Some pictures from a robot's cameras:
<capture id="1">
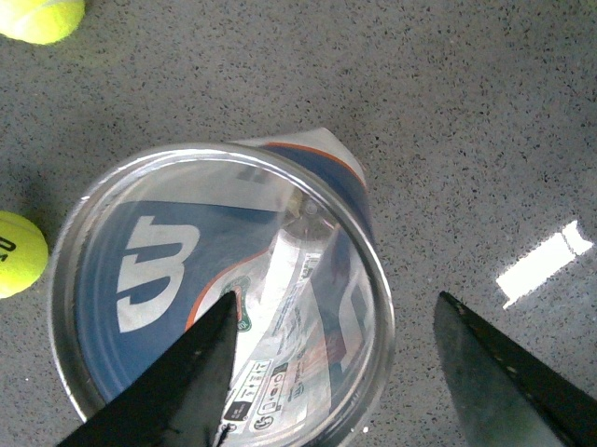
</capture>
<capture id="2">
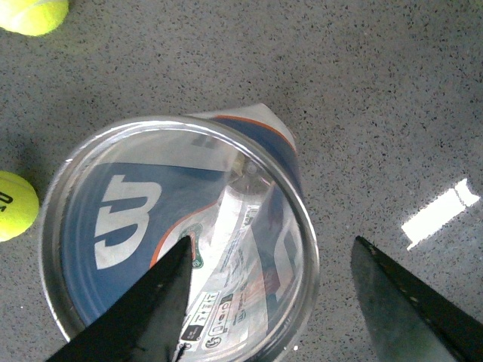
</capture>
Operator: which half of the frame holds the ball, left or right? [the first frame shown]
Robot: Left
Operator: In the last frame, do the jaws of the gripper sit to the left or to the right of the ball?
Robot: Right
